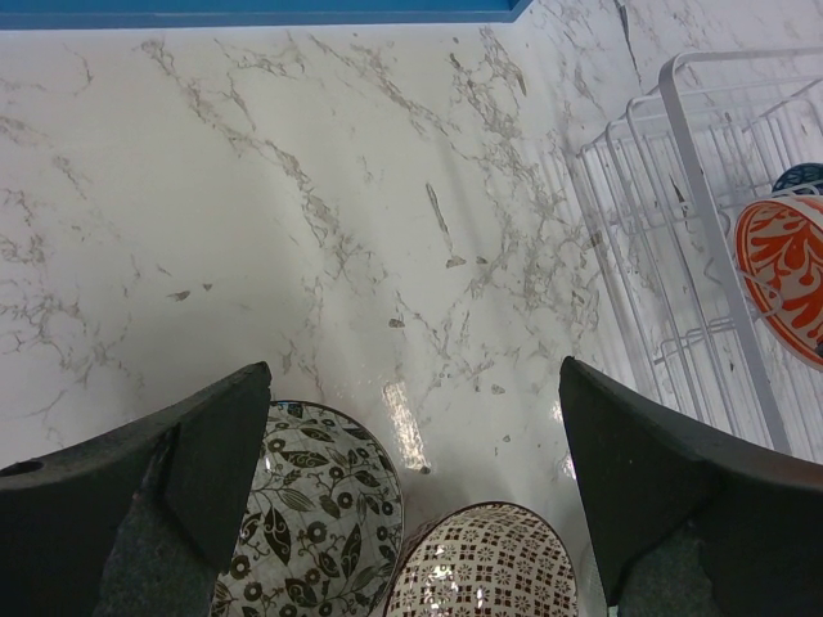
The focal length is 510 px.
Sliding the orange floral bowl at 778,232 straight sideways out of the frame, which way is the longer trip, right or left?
left

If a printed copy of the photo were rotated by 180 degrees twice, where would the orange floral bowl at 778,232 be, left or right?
right

